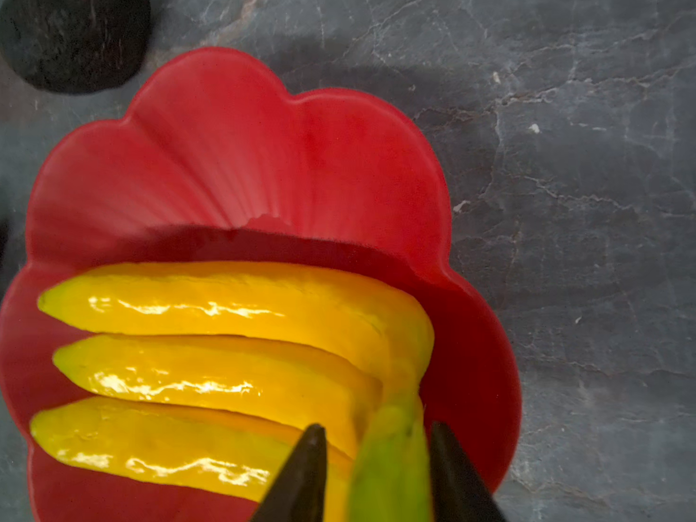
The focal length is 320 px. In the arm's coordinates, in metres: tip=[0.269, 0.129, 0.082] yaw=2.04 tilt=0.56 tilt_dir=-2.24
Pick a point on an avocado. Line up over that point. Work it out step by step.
Avocado: pixel (71, 39)
Spot straight below the gripper: (376, 447)
Offset right in the picture: about -0.186 m
Offset up in the picture: about 0.171 m
Picture right, in the arm's axes = (cos(yaw), sin(yaw)) = (cos(2.04), sin(2.04)) = (-0.452, 0.892)
Picture up, in the arm's axes = (-sin(yaw), cos(yaw)) = (-0.892, -0.452)
Move = offset right * picture right + offset up * picture up = -0.186 * (-0.452, 0.892) + 0.171 * (-0.892, -0.452) = (-0.068, -0.243) m
New position = tip + move = (0.269, 0.129) + (-0.068, -0.243) = (0.201, -0.114) m
Length of the move = sqrt((-0.068)^2 + (-0.243)^2) = 0.252 m
Lined up before the move (within 0.02 m)? 0.252 >= 0.02, so no
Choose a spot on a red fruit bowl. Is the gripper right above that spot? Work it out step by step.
Red fruit bowl: pixel (233, 169)
Spot straight below the gripper: (376, 447)
Offset right in the picture: about -0.092 m
Offset up in the picture: about 0.101 m
Picture right, in the arm's axes = (cos(yaw), sin(yaw)) = (cos(2.04), sin(2.04)) = (-0.452, 0.892)
Picture up, in the arm's axes = (-sin(yaw), cos(yaw)) = (-0.892, -0.452)
Move = offset right * picture right + offset up * picture up = -0.092 * (-0.452, 0.892) + 0.101 * (-0.892, -0.452) = (-0.049, -0.128) m
New position = tip + move = (0.269, 0.129) + (-0.049, -0.128) = (0.220, 0.001) m
Length of the move = sqrt((-0.049)^2 + (-0.128)^2) = 0.137 m
Lined up (within 0.02 m)? 0.137 >= 0.02, so no
